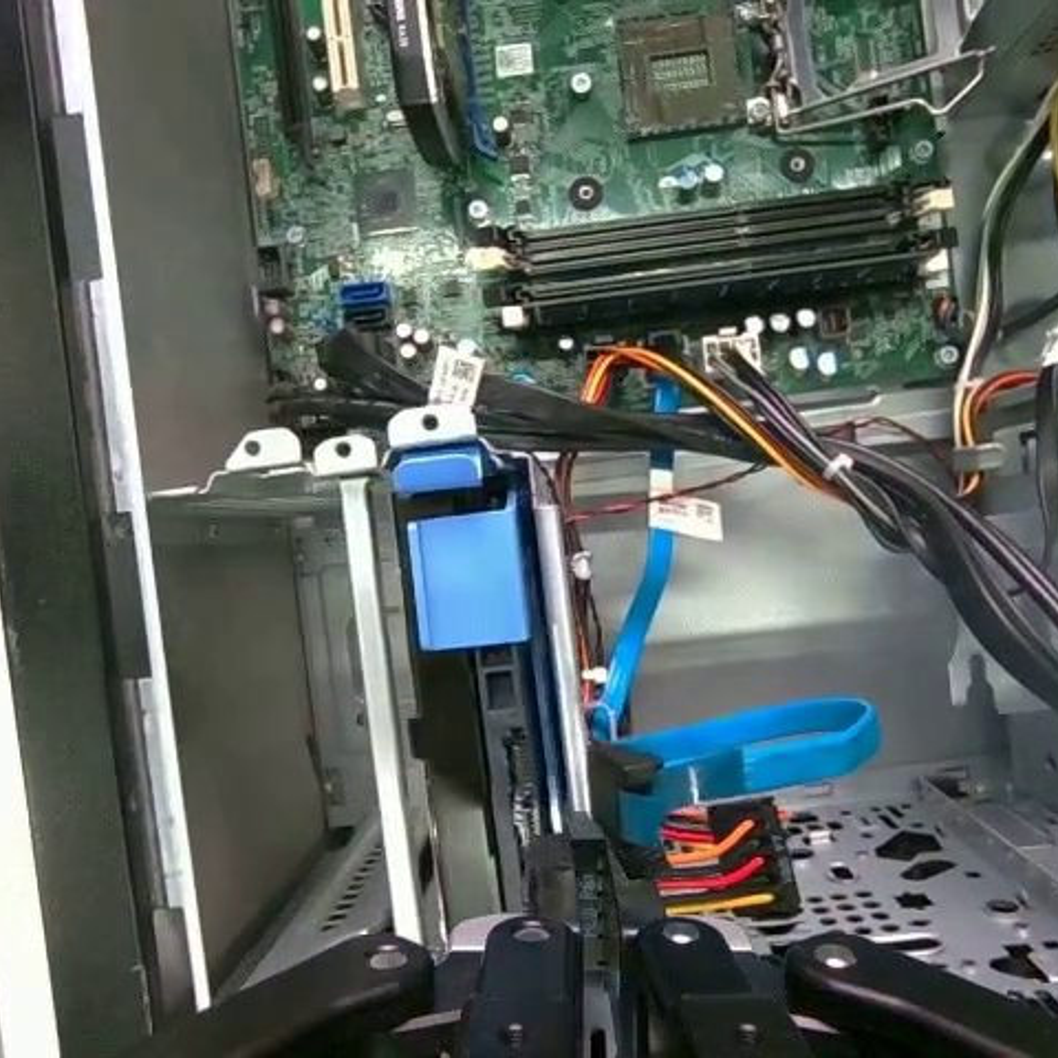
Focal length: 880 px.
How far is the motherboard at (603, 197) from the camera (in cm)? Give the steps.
True size ≈ 24.0 cm
Edges: (252, 197), (948, 197)
Apparent size = 948 - 252 = 696 px
Distance from the camera = focal length * true size / apparent size = 880 * 24.0 / 696 = 30.3 cm
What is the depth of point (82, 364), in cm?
16.3
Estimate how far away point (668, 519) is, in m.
0.264
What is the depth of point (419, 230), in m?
0.313
